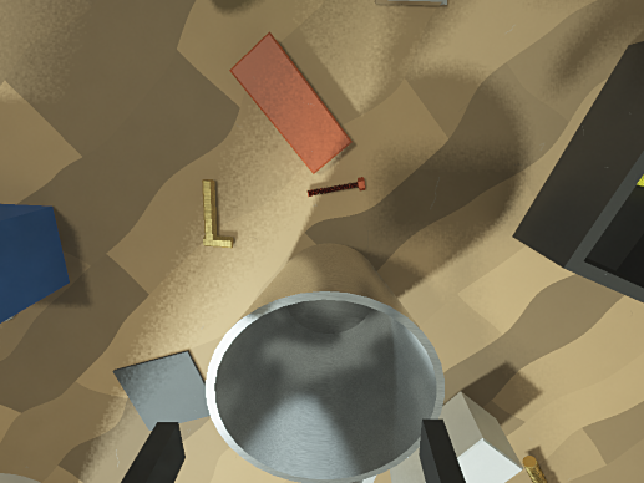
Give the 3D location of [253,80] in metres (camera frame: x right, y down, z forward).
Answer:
(-0.031, -0.074, 0.173)

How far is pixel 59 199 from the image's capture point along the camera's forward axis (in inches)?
8.13

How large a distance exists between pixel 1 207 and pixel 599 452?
415mm

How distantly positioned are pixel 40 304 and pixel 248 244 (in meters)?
0.13

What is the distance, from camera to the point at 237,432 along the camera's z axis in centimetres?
13.9

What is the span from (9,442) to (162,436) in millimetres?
264

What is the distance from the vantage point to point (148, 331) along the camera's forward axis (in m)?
0.23

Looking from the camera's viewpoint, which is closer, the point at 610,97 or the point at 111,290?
the point at 610,97

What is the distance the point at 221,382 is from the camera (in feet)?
0.44

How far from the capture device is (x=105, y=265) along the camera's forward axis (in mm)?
217

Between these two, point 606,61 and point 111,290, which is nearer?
point 606,61

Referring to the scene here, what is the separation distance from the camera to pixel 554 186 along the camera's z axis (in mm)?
185

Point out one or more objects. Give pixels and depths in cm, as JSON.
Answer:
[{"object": "cup", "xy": [325, 374], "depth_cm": 19.2}, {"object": "bin", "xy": [620, 152], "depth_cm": 15.1}, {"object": "bolt", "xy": [339, 188], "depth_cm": 19.5}, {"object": "hex key", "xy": [212, 218], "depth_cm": 20.1}, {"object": "tile", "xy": [166, 389], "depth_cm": 24.0}, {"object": "block", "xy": [290, 103], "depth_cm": 17.5}]

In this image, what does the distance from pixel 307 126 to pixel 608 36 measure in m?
0.15

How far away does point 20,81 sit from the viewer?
190mm

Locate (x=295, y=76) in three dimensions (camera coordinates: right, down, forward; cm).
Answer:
(-1.2, -7.5, 17.2)

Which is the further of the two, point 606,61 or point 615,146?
point 606,61

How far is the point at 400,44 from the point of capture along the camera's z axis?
178 millimetres
